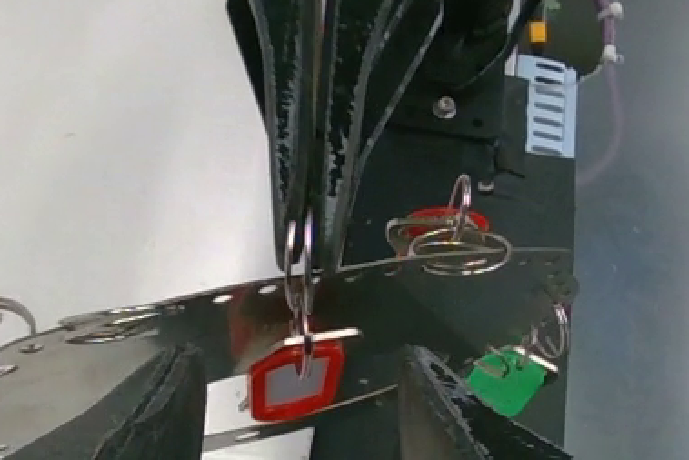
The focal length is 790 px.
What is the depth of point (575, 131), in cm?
47.7
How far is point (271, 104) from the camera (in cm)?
14.5
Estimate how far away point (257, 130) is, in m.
0.462
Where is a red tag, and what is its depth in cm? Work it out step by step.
Position in the image: (288, 395)
Opposite edges: (249, 380), (339, 380)
Apparent span = 339 − 249 = 90 px
Physical span ≈ 2.0 cm
Depth = focal length × physical span / apparent span = 790 × 2.0 / 90 = 17.6 cm
